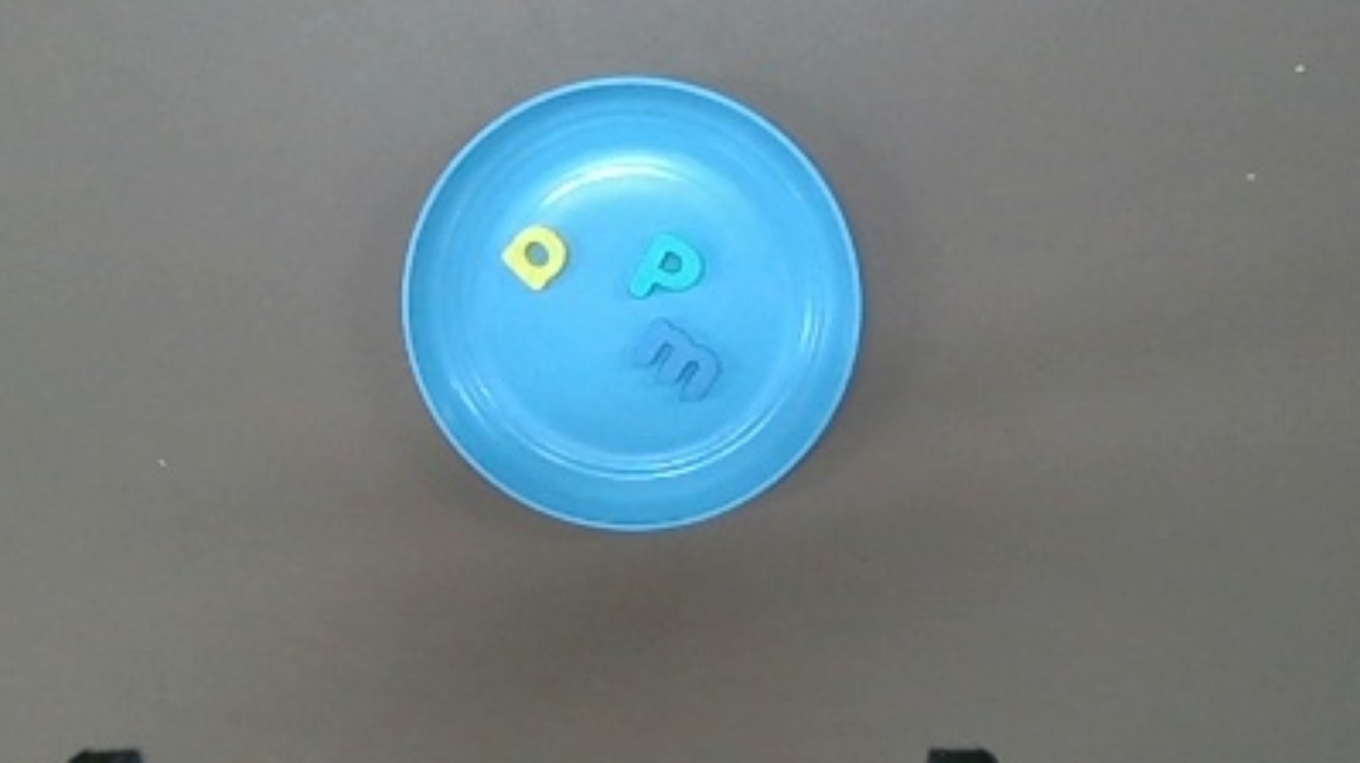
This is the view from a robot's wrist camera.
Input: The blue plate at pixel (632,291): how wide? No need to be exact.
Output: 20 centimeters
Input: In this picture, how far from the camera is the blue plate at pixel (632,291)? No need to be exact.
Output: 59 centimeters
